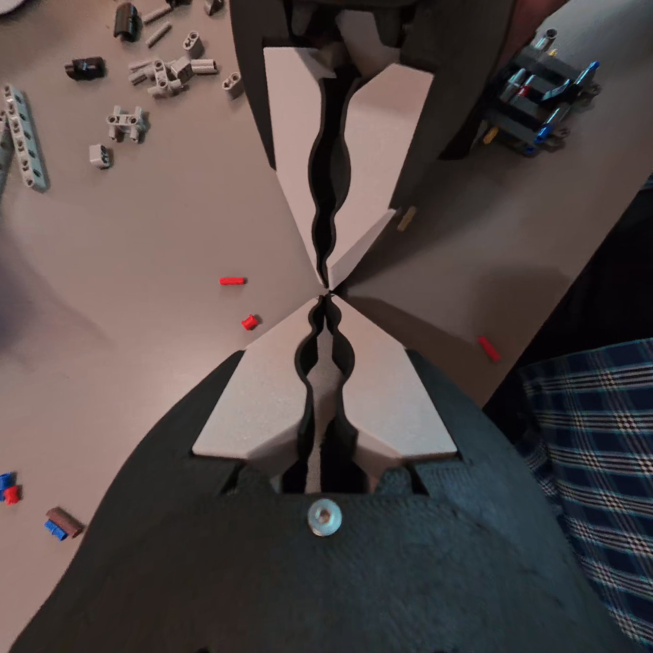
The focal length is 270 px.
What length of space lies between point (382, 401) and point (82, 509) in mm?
212

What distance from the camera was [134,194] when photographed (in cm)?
19.2

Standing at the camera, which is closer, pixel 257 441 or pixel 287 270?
pixel 257 441

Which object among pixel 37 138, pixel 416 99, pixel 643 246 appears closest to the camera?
pixel 416 99

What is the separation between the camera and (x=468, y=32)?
70mm

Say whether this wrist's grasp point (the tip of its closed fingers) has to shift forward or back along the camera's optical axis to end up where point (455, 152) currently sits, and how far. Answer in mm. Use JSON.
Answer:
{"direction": "forward", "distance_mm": 19}

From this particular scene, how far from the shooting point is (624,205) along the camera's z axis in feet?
0.536

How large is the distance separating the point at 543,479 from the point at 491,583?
201mm

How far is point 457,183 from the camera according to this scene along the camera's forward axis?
0.571 ft

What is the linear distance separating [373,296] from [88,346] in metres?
0.190

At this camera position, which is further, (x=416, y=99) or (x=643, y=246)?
(x=643, y=246)

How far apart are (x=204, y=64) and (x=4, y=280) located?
0.676ft

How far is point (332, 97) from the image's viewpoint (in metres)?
0.100

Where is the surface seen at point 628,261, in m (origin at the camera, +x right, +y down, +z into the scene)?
(0.179, -0.039, 0.163)

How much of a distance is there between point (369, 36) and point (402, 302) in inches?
4.60

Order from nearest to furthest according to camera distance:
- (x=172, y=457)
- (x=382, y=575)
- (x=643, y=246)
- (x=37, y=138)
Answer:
(x=382, y=575), (x=172, y=457), (x=643, y=246), (x=37, y=138)

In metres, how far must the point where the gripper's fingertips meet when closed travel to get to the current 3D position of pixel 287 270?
0.041

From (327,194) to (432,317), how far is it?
0.093 metres

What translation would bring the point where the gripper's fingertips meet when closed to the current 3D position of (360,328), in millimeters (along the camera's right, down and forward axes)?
(13, 16, -45)

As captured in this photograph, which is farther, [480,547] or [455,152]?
[455,152]

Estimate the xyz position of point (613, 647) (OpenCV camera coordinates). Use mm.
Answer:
(41, 46, 39)

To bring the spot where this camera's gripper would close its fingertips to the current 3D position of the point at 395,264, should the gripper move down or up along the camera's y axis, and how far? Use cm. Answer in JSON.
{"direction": "up", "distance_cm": 2.3}

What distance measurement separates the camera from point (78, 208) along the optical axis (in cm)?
19.4

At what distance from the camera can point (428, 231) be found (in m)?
0.172

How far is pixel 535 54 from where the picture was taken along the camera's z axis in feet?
0.548

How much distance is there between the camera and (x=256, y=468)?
0.063 m

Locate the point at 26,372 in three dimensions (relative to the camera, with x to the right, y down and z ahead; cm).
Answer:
(-20.0, 3.1, 18.3)
